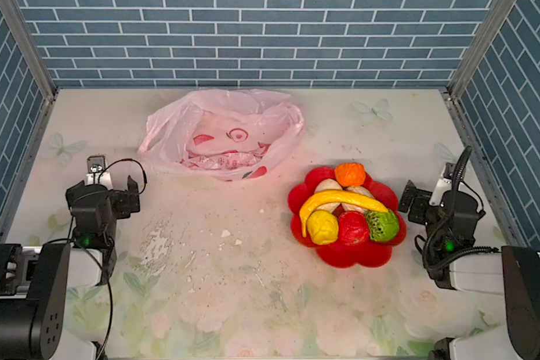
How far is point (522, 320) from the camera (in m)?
0.475
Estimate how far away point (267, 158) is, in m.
0.972
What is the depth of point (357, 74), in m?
1.237
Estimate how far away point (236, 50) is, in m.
1.167
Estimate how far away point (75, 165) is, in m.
1.072
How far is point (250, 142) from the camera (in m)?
1.118
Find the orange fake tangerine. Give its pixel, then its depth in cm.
(349, 174), 94.7 cm
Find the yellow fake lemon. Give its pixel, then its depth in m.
(323, 227), 0.897 m
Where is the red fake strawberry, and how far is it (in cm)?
(353, 229), 89.4 cm
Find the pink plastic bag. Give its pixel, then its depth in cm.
(226, 134), 113.1 cm
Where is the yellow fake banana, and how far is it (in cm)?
(337, 196), 91.0 cm
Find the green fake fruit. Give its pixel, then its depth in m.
(383, 226), 0.886 m
